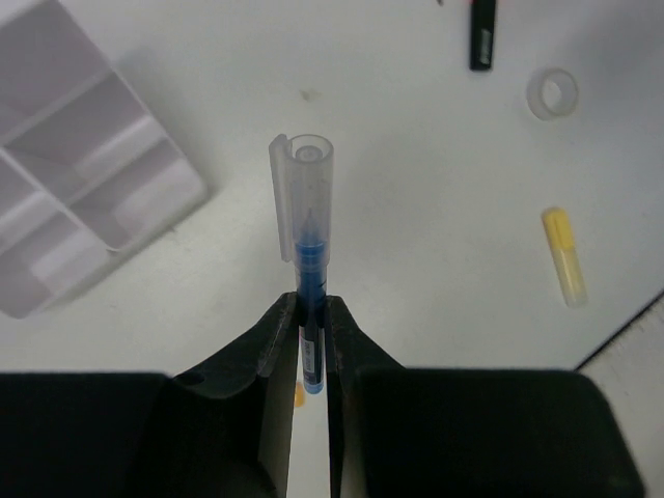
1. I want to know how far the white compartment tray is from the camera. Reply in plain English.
The scene depth at the white compartment tray is 15.0 inches.
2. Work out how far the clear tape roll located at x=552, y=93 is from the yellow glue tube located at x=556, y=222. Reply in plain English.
In the real scene, the clear tape roll located at x=552, y=93 and the yellow glue tube located at x=556, y=222 are separated by 5.7 inches, point to point.
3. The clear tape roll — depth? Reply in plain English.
From where the picture was taken, the clear tape roll is about 17.7 inches away.
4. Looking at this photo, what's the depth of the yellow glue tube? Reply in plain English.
The range from the camera to the yellow glue tube is 17.9 inches.
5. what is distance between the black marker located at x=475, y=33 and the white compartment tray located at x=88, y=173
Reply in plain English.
The white compartment tray located at x=88, y=173 lies at a distance from the black marker located at x=475, y=33 of about 16.3 inches.
